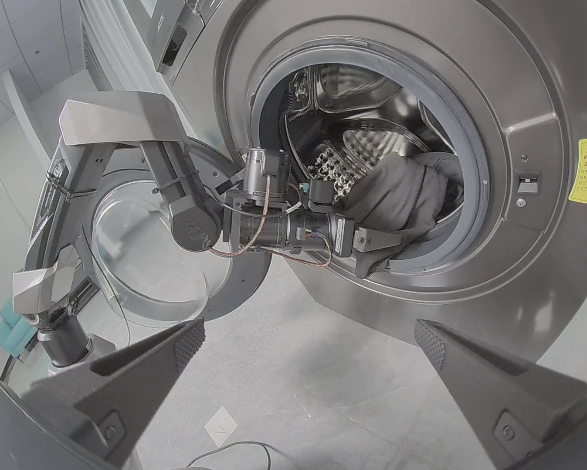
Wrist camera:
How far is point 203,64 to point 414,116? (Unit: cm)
My estimate is 39.4 cm.
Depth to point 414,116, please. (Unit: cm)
Its depth is about 37.7 cm.
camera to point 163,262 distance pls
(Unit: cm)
Estimated at 44.3 cm.
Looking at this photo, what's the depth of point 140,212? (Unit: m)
The depth is 0.377 m.
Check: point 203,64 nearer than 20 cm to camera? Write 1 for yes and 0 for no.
0
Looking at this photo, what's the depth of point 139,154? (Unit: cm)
Estimated at 32.4 cm.
